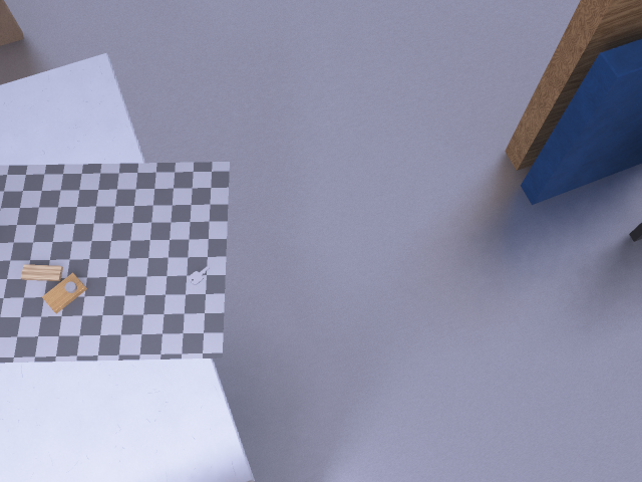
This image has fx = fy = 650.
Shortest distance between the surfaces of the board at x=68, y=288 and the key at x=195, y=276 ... 18.0 centimeters
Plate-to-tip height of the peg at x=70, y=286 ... 0.8 centimeters
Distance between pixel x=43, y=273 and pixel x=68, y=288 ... 6.3 centimeters
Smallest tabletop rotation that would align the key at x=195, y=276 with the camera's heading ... 47 degrees
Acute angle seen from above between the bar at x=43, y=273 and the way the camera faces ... 89 degrees
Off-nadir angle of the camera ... 24 degrees
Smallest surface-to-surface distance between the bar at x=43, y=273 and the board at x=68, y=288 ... 0.7 centimeters
